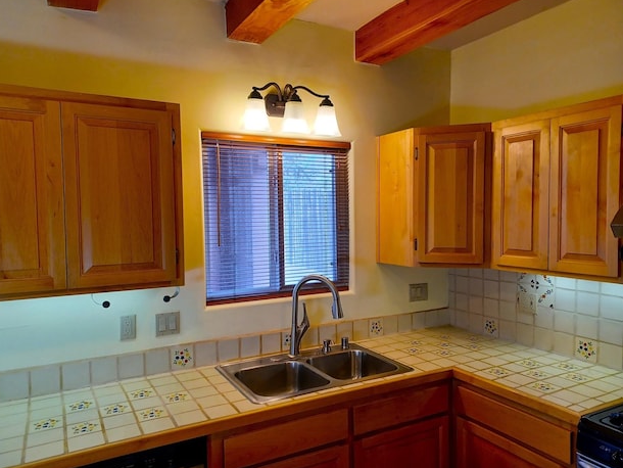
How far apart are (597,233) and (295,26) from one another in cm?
170

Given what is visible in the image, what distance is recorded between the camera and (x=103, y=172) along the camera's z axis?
1.63m

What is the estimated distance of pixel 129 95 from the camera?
6.39ft

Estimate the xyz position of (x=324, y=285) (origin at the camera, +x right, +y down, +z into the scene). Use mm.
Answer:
(70, 281, 2485)

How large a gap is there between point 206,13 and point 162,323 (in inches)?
56.4

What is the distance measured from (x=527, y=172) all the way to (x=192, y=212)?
155cm

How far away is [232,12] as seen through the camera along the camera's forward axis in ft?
6.76

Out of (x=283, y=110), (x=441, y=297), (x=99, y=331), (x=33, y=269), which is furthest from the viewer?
(x=441, y=297)

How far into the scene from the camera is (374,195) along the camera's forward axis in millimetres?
2606

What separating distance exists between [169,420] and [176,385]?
12.9 inches

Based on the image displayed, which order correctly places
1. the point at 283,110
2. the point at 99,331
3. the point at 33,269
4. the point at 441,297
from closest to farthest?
the point at 33,269 < the point at 99,331 < the point at 283,110 < the point at 441,297

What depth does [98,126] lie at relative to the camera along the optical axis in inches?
63.8

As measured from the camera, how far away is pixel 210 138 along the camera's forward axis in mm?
2145

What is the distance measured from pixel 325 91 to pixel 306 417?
1.62 m

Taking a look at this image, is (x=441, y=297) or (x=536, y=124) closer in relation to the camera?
(x=536, y=124)

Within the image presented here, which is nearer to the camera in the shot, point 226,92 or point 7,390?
point 7,390

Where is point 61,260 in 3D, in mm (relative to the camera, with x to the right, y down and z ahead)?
(-862, 90, 1570)

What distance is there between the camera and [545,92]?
2327 mm

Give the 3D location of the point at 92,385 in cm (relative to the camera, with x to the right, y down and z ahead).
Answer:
(-91, 63, 190)

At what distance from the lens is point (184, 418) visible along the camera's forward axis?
5.25ft

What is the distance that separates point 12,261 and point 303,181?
1.38 metres

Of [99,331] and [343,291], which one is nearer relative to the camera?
[99,331]

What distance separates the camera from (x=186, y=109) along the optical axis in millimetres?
2067
